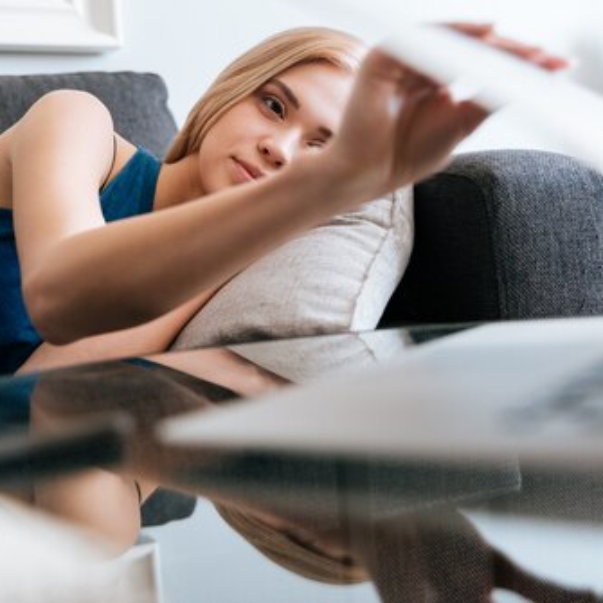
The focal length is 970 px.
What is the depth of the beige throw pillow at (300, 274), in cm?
106.4
